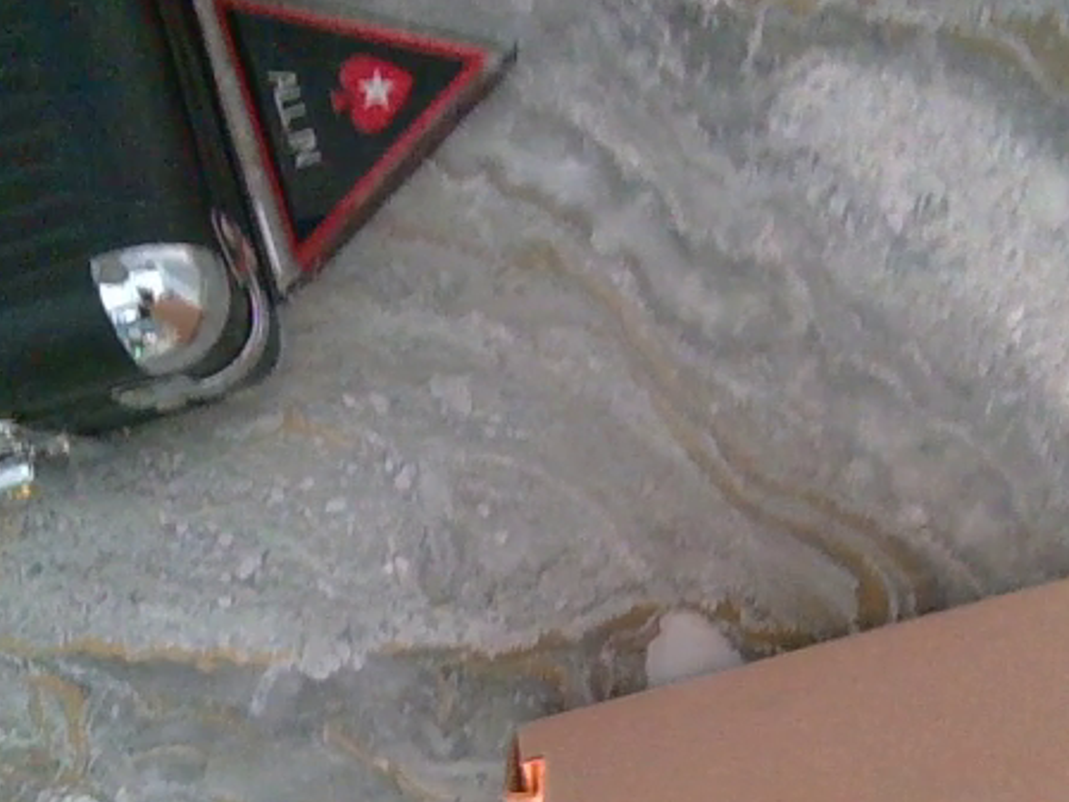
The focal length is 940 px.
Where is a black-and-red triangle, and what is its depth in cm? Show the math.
Position in the image: (348, 101)
Endpoints: (300, 278), (357, 17)
Size in the image = √((357 - 300)² + (278 - 17)²) = 267 px
Real size ≈ 5.5 cm
Depth = focal length · real size / size in the image = 940 · 5.5 / 267 = 19.4 cm
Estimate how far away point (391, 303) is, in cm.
20.0
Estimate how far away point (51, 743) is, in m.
0.200
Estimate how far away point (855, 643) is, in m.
0.187
